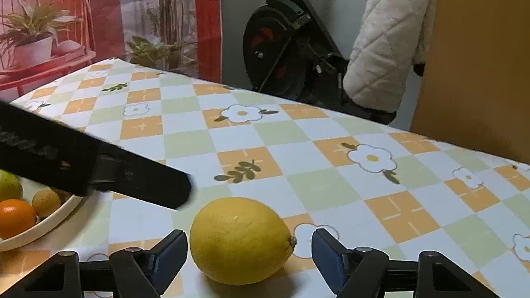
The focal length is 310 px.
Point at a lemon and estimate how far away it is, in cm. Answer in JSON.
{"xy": [241, 242], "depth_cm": 16.7}
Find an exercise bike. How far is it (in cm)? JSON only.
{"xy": [293, 59], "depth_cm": 119.2}
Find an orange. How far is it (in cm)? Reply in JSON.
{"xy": [12, 216], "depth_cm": 19.0}
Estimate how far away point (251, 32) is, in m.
1.367
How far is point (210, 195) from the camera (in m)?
0.273
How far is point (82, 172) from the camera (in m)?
0.096
